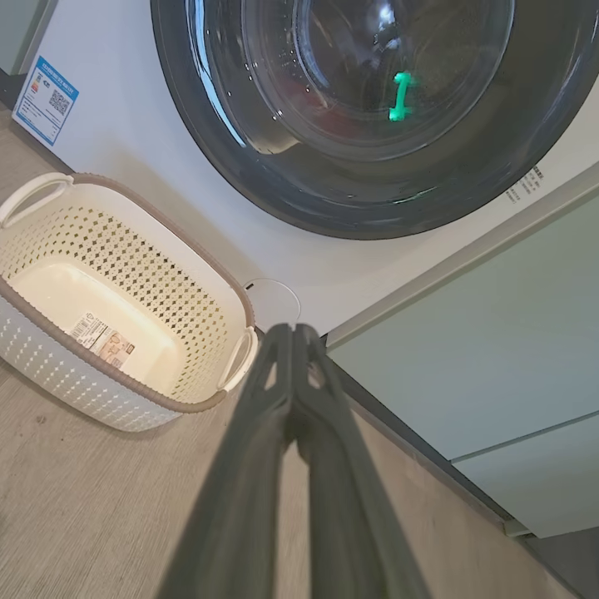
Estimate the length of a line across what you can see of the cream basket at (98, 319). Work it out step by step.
Actual size ≈ 24.9 cm
Edges: (44, 388), (174, 226)
Size in the image = √((174 - 44)² + (388 - 226)²) = 208 px
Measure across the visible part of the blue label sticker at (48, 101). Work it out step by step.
Actual size ≈ 7.3 cm
Edges: (25, 90), (69, 112)
Size in the image = √((69 - 25)² + (112 - 90)²) = 49 px
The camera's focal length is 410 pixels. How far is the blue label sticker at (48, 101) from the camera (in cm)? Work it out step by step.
Distance = focal length · actual size / size in the image = 410 · 7.3 / 49 = 61.1 cm
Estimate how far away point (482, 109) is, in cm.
45.7
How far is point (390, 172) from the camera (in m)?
0.508
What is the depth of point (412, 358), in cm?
72.7
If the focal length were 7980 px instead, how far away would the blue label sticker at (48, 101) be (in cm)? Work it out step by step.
Distance = focal length · actual size / size in the image = 7980 · 7.3 / 49 = 1188.9 cm
